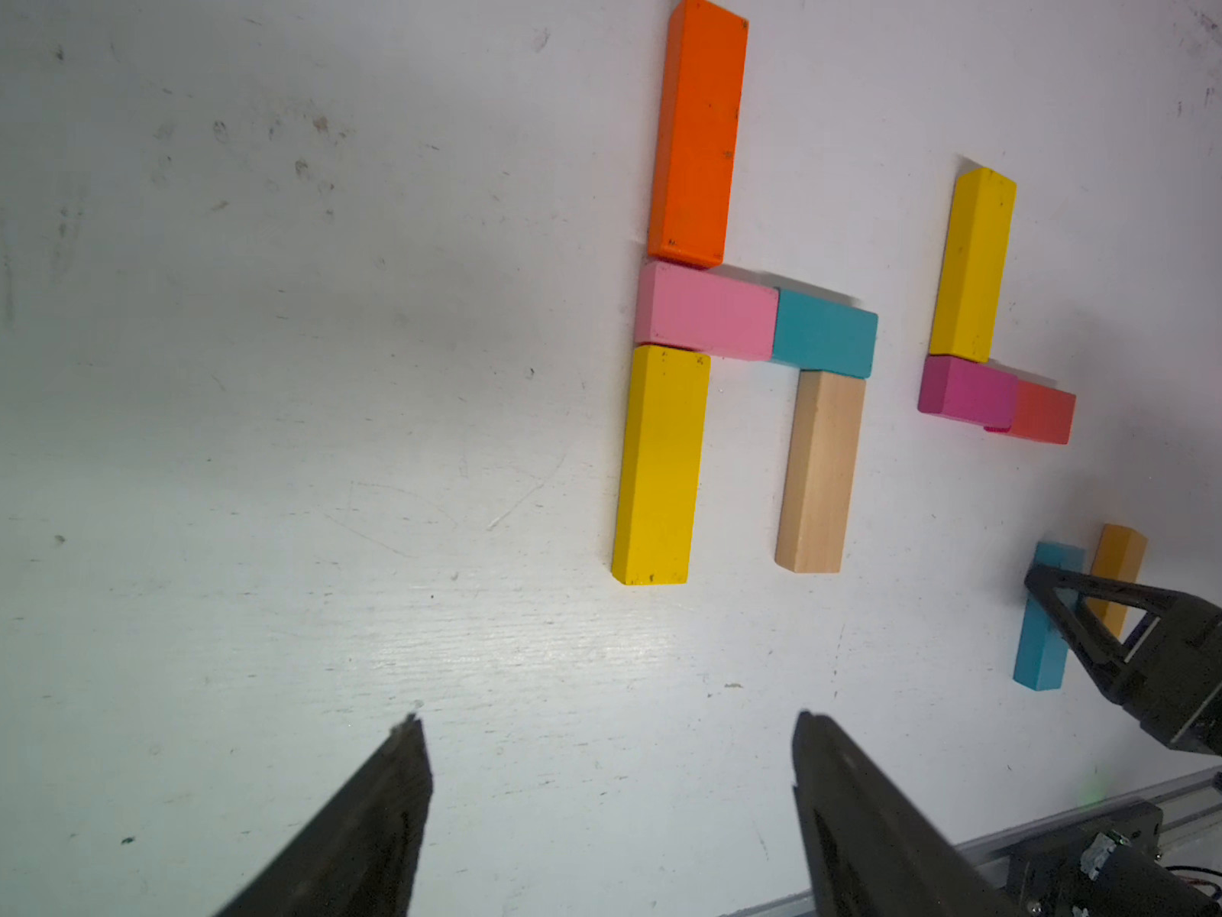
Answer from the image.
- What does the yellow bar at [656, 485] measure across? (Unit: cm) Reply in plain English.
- Looks like 3.1 centimeters.
